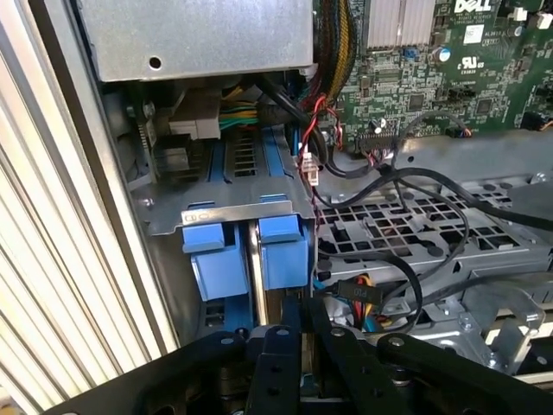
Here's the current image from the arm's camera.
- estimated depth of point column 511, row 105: 27 cm
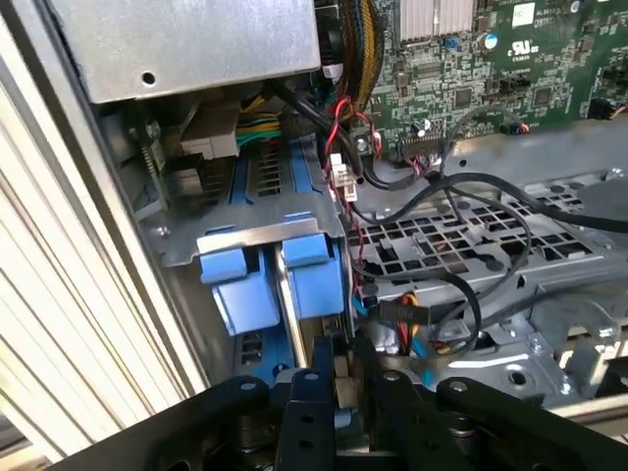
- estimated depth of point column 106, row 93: 10 cm
